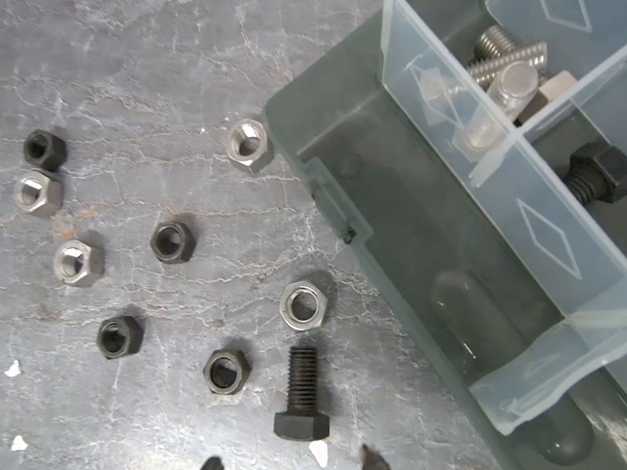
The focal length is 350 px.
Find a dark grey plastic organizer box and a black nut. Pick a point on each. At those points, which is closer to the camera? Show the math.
Dark grey plastic organizer box: pixel (594, 326), depth ~ 13.4 cm
Black nut: pixel (44, 145), depth ~ 22.4 cm
Compare the depths: 13.4 < 22.4
Closer to the camera: dark grey plastic organizer box
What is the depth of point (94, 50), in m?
0.232
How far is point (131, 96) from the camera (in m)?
0.223
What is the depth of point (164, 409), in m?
0.197
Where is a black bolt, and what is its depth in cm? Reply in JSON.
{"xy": [301, 424], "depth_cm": 16.1}
